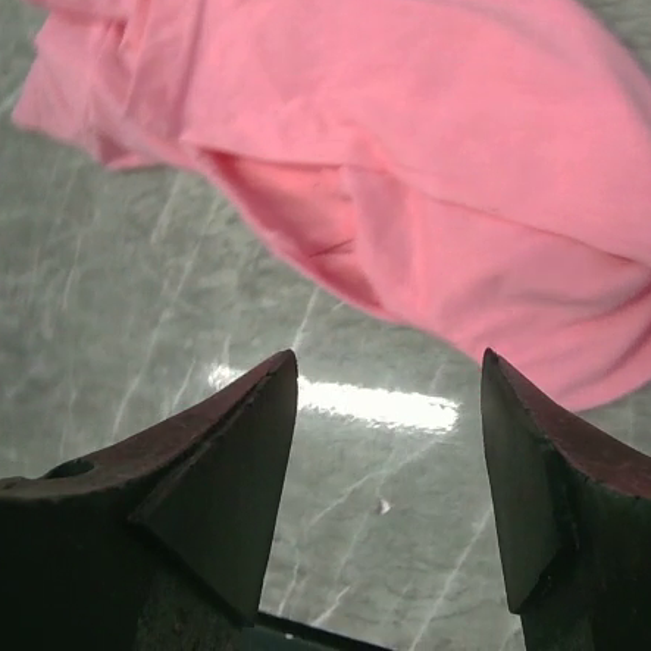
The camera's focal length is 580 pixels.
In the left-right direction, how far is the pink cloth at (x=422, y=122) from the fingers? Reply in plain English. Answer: The TCP must translate sideways to align with the pink cloth, by 1.1 centimeters right.
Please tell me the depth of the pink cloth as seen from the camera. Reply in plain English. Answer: The depth at the pink cloth is 24.6 centimeters.
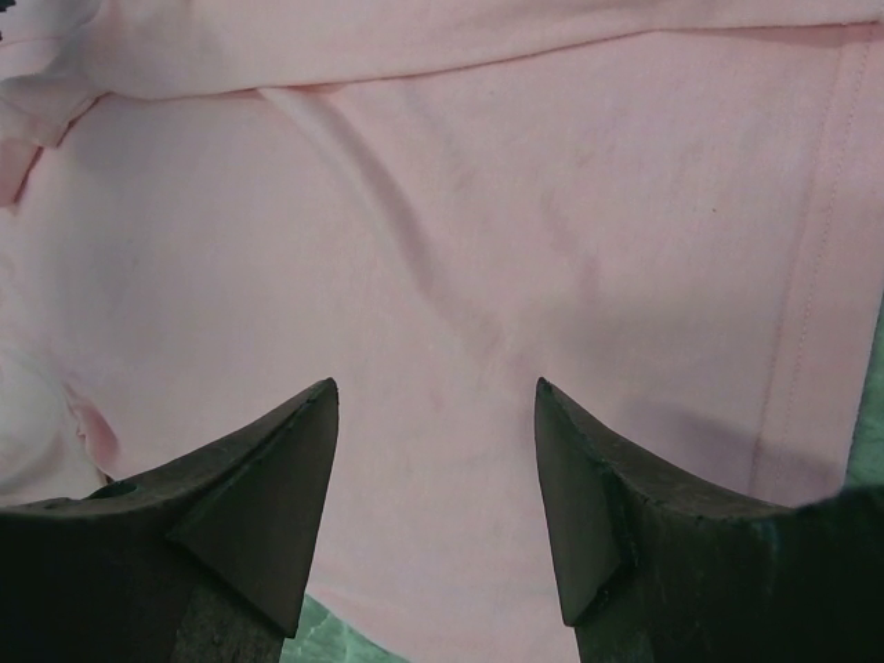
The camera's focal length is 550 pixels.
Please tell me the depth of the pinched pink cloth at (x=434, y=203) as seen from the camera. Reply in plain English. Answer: The depth at the pinched pink cloth is 22.5 centimeters.
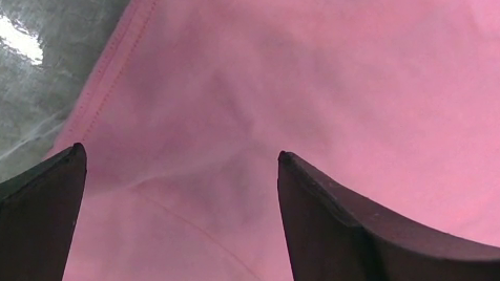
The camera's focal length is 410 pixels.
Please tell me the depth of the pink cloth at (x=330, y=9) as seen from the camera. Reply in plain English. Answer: The depth at the pink cloth is 18.6 centimeters.
